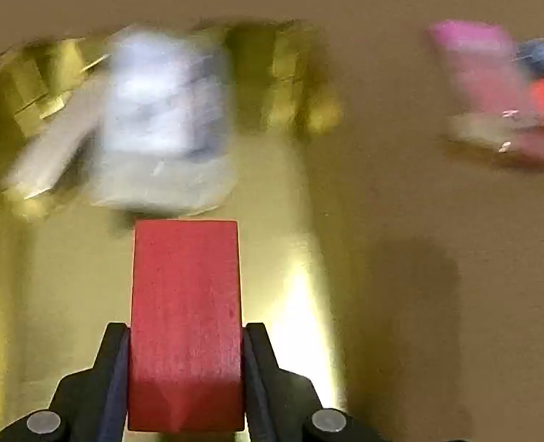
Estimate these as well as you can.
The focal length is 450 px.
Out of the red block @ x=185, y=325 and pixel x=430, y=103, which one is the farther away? Pixel x=430, y=103.
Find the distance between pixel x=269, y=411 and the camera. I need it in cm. Around 8.6 cm.
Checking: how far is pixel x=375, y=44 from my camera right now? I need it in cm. Around 27.6 cm.
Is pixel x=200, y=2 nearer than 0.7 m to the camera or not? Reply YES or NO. YES.
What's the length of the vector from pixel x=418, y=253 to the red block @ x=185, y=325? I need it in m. Around 0.136 m.
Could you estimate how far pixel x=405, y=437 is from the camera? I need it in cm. Around 16.8 cm.
